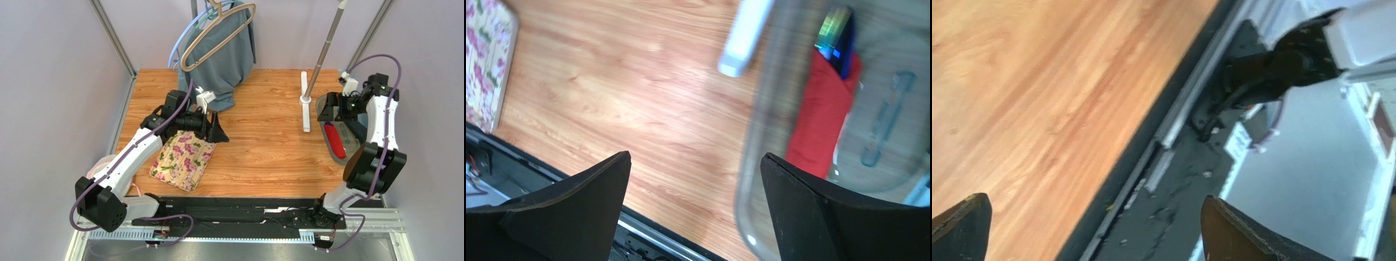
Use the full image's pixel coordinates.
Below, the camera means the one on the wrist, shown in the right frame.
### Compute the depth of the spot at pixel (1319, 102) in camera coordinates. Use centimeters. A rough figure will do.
79 cm

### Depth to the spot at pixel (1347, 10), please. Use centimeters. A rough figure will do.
47 cm

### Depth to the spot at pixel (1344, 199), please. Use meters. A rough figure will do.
0.84 m

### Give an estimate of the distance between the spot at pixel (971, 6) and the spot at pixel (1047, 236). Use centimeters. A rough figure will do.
21 cm

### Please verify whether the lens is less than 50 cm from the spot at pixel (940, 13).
Yes

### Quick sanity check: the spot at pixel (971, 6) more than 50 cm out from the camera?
No

